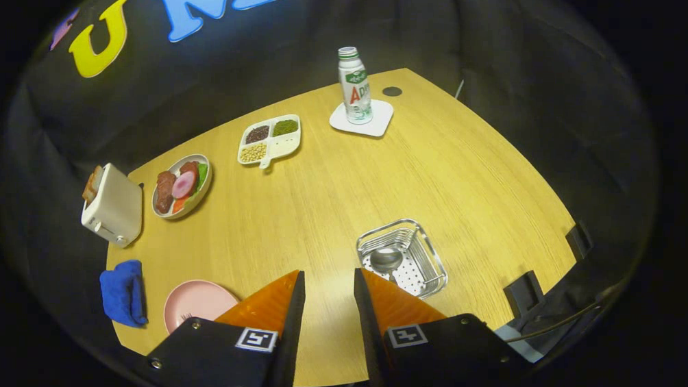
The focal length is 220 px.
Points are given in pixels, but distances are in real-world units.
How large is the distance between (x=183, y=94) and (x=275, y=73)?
28.4 centimetres

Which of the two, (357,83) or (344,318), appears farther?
(357,83)

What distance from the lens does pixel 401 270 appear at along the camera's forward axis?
0.874 ft

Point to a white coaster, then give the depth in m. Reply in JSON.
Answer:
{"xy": [378, 119], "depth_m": 0.468}

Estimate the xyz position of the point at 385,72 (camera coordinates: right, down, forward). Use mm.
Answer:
(142, -448, 622)

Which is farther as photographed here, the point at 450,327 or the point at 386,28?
the point at 386,28

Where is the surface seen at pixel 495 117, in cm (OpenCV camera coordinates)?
(48.5, -26.8, 55.6)

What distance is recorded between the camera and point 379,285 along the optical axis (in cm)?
12.0

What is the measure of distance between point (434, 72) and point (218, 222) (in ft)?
2.678

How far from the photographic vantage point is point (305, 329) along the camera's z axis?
238mm

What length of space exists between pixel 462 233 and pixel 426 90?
480 millimetres

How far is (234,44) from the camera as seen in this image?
412 mm

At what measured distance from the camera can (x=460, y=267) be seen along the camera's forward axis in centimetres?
25.3

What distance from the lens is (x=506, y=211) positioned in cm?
28.3

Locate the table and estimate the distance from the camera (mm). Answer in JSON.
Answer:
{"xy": [325, 205], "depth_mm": 360}

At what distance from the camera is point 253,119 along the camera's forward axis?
58.3cm

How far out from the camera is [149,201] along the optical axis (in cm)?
44.6

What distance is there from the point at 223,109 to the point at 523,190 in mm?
771

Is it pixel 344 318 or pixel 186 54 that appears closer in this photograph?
pixel 344 318
